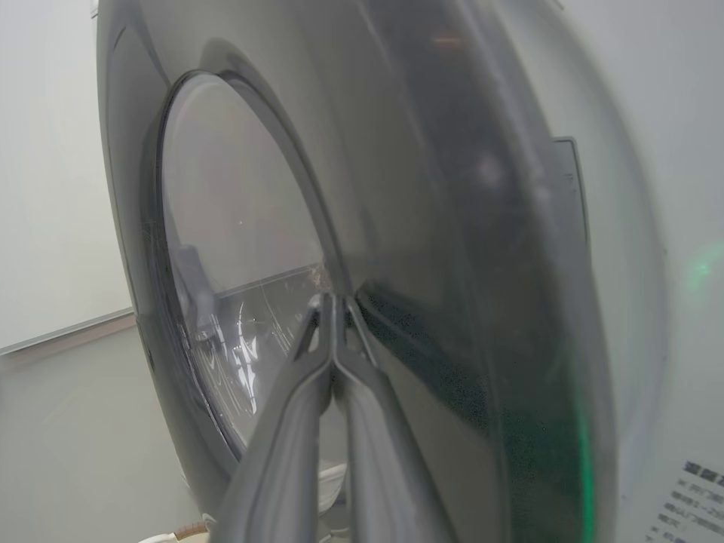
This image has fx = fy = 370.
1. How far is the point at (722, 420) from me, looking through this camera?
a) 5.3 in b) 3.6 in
a) 5.3 in
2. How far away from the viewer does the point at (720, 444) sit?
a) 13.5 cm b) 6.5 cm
a) 13.5 cm
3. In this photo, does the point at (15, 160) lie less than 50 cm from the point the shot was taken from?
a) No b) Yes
a) No
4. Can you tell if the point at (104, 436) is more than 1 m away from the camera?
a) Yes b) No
b) No
